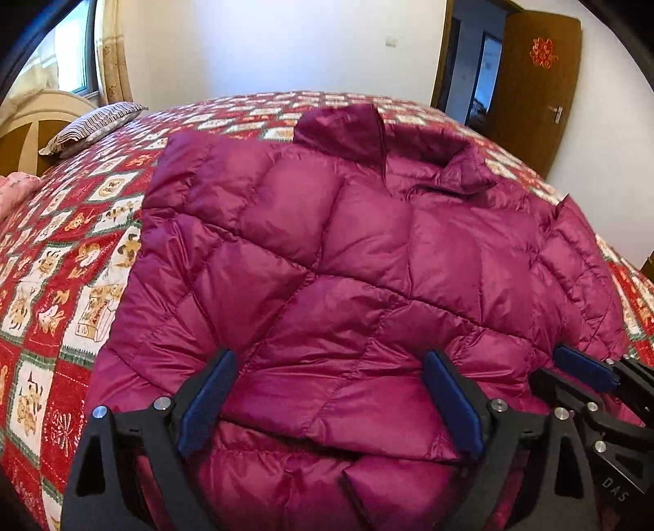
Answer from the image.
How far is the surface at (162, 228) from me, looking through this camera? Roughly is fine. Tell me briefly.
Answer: Estimated at 12 cm.
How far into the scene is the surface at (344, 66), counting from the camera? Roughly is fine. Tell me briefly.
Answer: About 140 cm from the camera.
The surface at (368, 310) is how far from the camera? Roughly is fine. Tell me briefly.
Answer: Approximately 11 cm.
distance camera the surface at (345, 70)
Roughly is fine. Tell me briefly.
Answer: Maybe 142 cm.
